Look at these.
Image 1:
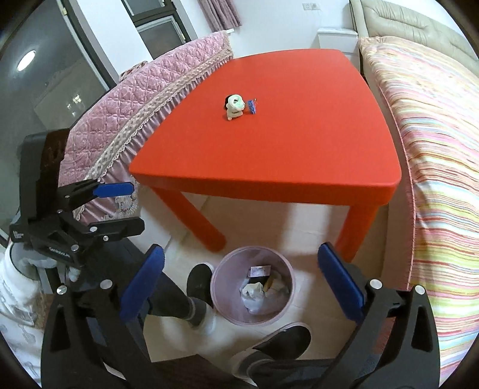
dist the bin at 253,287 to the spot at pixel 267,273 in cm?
Around 6.2 centimetres.

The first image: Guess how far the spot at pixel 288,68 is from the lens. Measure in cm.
Around 44.7 centimetres.

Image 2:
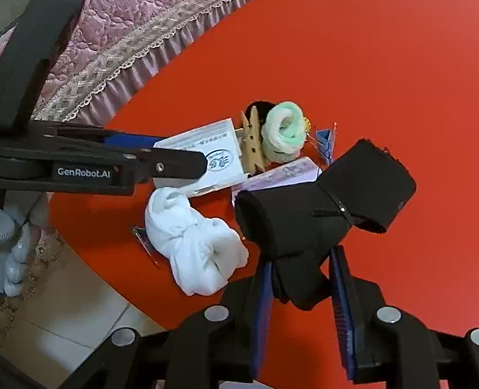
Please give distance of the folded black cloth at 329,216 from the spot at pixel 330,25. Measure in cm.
Around 37.0 centimetres.

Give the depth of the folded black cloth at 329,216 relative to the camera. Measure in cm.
Around 10.9 centimetres.

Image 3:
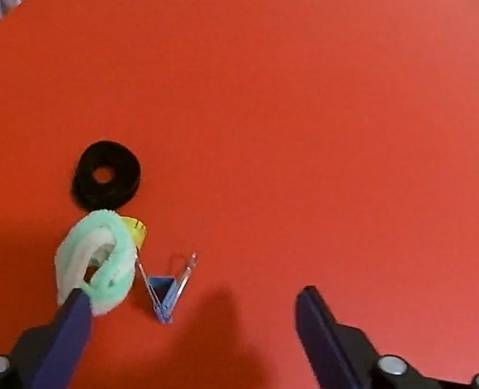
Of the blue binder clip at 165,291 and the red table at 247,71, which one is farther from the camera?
The red table.

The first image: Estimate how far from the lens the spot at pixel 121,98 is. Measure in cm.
Around 37.2 centimetres.

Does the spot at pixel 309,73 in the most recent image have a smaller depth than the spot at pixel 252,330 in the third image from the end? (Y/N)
Y.

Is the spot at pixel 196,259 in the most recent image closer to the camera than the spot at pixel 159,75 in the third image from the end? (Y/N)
Y.

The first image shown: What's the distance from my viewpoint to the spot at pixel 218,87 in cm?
Around 48.9 centimetres.

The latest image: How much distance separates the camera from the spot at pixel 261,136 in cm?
Around 20.9 centimetres.

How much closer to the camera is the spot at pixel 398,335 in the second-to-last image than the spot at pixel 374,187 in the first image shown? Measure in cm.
10.9 centimetres.

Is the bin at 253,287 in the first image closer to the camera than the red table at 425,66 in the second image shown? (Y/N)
N.

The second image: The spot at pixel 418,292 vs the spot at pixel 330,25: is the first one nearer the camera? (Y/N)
Y.

